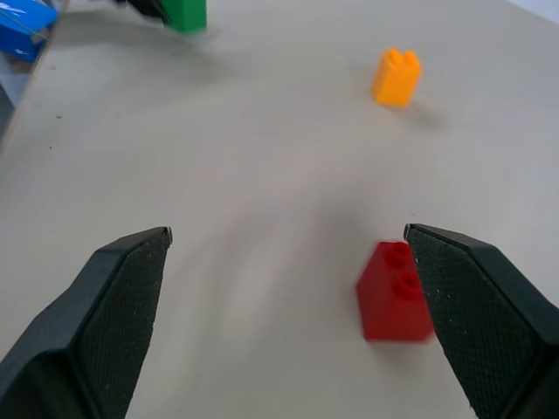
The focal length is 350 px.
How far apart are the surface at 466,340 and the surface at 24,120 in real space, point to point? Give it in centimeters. Straight line: 29.9 cm.
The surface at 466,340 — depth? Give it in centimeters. Estimated at 7.3 cm.
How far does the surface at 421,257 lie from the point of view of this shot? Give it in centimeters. I'd say 9.6 cm.
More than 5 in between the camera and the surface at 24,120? Yes.
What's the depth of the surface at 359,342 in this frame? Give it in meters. About 0.167 m.
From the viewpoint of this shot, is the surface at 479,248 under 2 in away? No.
